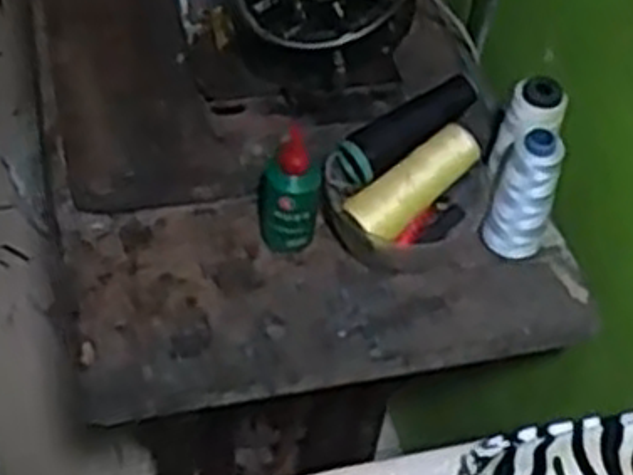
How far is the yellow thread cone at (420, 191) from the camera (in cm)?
82.7
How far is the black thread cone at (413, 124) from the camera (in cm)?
83.4
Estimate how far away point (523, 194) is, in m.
0.80
